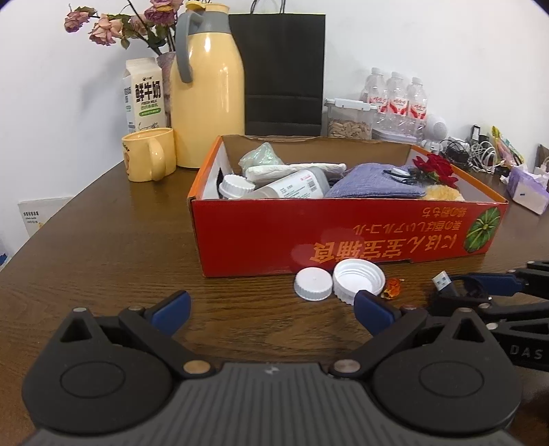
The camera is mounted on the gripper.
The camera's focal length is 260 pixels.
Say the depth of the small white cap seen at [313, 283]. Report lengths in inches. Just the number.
7.4

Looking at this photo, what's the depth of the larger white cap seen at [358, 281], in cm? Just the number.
18.4

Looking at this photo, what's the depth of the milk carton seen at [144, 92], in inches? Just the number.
16.8

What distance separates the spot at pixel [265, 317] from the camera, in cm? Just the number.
17.4

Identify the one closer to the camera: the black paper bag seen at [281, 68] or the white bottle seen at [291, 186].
white bottle

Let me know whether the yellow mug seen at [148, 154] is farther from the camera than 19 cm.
yes

